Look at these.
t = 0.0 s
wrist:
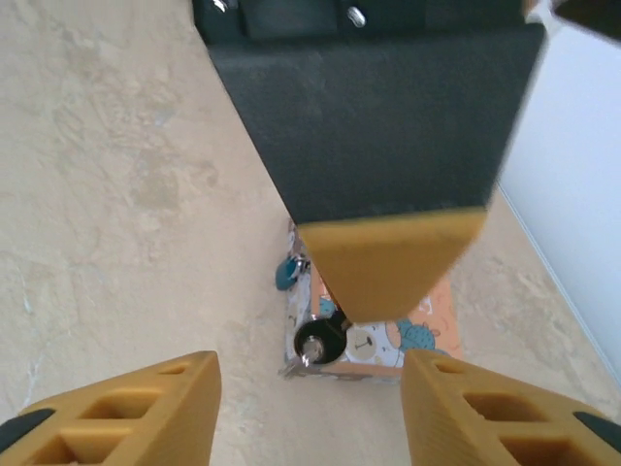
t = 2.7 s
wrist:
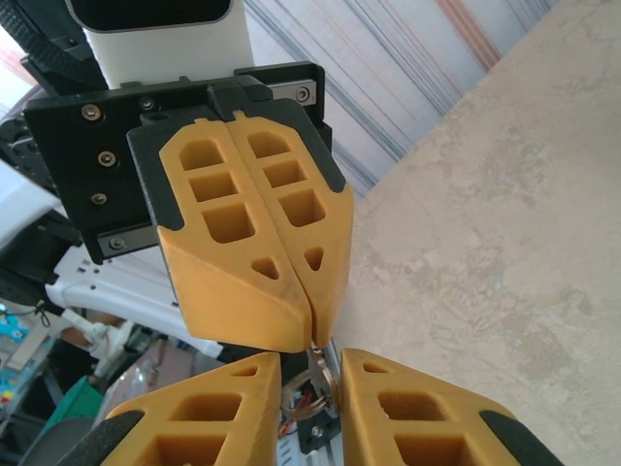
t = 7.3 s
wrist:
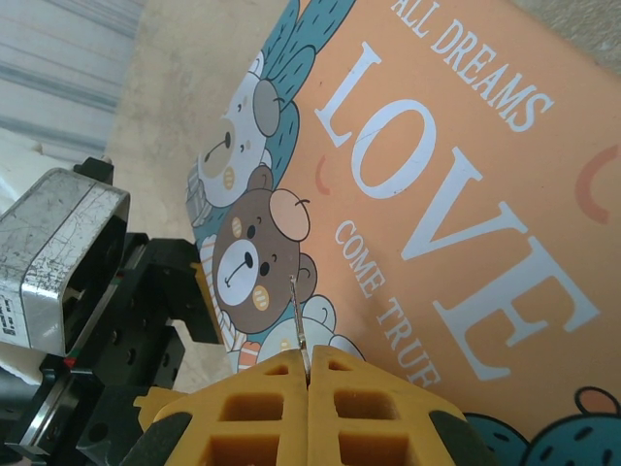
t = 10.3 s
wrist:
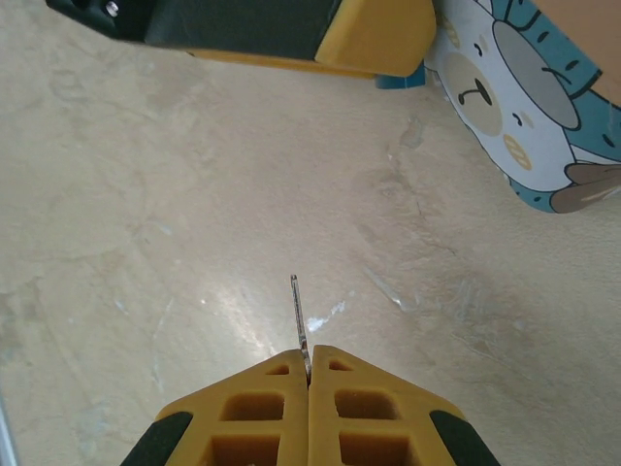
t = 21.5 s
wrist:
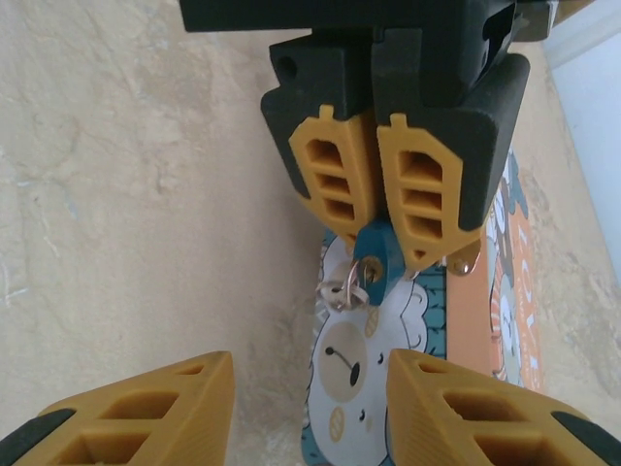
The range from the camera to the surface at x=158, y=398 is 0.07 metres.
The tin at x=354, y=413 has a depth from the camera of 0.15 metres.
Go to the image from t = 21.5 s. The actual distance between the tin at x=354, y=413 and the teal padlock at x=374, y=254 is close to 0.07 metres.
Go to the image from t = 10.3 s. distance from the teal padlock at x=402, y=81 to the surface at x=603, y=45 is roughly 0.05 metres
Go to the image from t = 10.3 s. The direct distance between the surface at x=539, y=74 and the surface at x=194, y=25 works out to 0.08 metres.
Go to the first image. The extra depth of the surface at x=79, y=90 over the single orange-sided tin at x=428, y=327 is 0.05 metres.
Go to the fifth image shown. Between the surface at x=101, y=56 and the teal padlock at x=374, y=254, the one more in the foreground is the teal padlock at x=374, y=254.
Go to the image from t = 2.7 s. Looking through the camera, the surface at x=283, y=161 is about 0.10 metres away.
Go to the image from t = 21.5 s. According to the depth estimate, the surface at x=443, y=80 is 0.07 metres from the camera.
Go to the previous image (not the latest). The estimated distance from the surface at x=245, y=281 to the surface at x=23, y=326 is 0.15 metres.
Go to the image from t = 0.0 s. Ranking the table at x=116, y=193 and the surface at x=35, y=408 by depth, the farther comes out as the table at x=116, y=193.
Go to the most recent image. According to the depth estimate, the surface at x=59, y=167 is 0.17 metres from the camera.
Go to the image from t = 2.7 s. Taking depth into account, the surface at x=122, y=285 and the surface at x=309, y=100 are 0.35 metres apart.
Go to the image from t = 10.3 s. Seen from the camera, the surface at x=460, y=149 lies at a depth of 0.15 metres.
